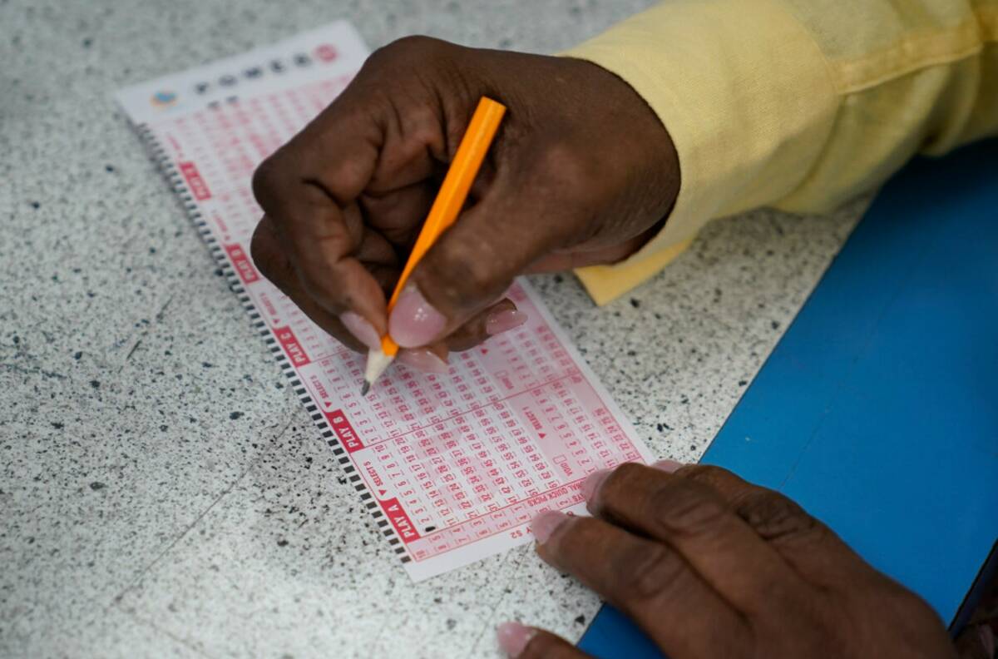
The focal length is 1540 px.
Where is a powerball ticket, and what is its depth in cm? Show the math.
Location: (408, 421)
Edges: (180, 74), (528, 541)
Apparent span = √((528 - 180)² + (541 - 74)²) = 582 px
True span ≈ 17.2 cm
Depth = focal length × true span / apparent span = 1540 × 17.2 / 582 = 45.5 cm
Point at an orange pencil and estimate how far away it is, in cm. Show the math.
Location: (441, 213)
Edges: (360, 393), (495, 101)
Apparent span = √((495 - 360)² + (393 - 101)²) = 322 px
True span ≈ 8.7 cm
Depth = focal length × true span / apparent span = 1540 × 8.7 / 322 = 41.6 cm
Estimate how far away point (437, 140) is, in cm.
42.4
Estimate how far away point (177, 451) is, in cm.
43.2
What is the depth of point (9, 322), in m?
0.458
